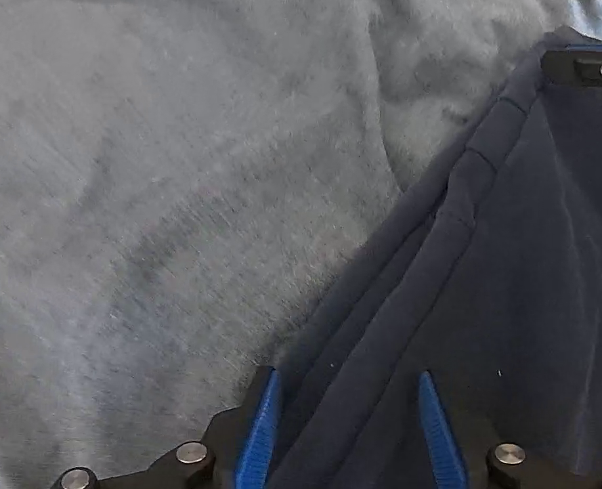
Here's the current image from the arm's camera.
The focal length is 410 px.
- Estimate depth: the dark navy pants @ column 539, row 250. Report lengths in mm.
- About 137 mm
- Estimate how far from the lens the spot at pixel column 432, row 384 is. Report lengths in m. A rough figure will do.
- About 0.10 m
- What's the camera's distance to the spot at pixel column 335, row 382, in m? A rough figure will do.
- About 0.12 m
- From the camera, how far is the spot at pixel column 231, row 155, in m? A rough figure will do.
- About 0.17 m
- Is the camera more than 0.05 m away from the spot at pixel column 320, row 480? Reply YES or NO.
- YES
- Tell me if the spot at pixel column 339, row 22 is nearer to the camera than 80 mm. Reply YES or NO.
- NO
